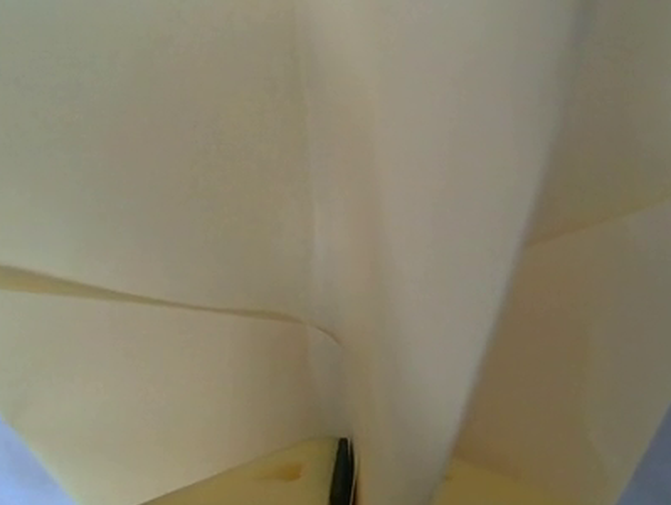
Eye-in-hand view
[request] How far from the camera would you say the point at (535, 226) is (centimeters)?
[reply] About 8.3 centimeters.
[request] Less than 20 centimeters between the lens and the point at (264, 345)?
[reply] Yes.
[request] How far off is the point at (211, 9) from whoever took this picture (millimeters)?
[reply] About 83 millimeters.
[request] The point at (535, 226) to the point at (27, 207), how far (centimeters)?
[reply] About 6.9 centimeters.
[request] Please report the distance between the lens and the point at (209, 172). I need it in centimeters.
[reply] About 8.8 centimeters.
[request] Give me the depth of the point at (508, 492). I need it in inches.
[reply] About 2.9 inches.
